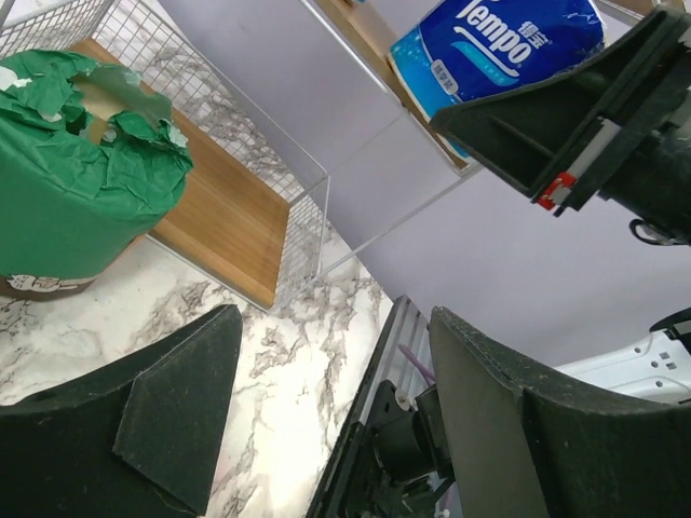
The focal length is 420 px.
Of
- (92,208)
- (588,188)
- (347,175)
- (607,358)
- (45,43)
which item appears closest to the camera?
(588,188)

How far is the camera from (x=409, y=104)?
0.311m

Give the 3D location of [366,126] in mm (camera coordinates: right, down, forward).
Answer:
(27, -205, 631)

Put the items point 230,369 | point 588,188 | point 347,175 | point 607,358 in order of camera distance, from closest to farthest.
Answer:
1. point 230,369
2. point 588,188
3. point 607,358
4. point 347,175

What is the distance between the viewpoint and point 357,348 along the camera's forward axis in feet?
1.820

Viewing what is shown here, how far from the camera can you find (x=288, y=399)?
414 millimetres

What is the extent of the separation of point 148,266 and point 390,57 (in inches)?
10.29

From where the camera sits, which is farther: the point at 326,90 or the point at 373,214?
the point at 373,214

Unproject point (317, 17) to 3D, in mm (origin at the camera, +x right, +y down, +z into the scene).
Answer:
(-20, -158, 269)

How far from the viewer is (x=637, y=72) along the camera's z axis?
192 mm

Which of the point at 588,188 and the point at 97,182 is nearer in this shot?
the point at 588,188

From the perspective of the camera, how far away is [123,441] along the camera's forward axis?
6.8 centimetres

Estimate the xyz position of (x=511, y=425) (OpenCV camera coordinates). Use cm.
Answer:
(2.9, 2.9, 7.4)

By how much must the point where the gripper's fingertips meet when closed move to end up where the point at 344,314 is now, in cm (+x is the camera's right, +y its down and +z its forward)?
(0.2, 4.9, 42.4)

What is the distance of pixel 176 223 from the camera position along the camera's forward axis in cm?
40.0

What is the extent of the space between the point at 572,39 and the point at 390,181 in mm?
419

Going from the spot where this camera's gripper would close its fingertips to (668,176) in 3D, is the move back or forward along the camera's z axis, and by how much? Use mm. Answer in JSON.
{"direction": "forward", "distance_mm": 46}

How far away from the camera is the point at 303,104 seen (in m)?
0.641

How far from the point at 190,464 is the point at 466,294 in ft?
2.122

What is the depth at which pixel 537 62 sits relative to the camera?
249 mm

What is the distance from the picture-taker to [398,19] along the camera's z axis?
0.565m

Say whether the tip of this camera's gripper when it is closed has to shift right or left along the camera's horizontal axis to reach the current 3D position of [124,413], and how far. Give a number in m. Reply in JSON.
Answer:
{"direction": "left", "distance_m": 0.030}

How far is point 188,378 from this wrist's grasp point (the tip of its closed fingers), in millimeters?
61

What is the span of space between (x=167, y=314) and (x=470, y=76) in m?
0.295

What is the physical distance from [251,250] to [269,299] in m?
0.060

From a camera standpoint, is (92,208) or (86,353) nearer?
(92,208)

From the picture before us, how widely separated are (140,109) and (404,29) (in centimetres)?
42.3
